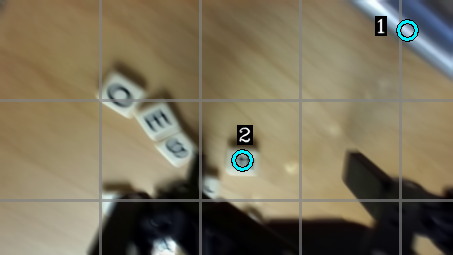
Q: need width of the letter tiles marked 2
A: About 0.019 m.
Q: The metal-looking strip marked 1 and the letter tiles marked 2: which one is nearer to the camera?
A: That's the metal-looking strip.
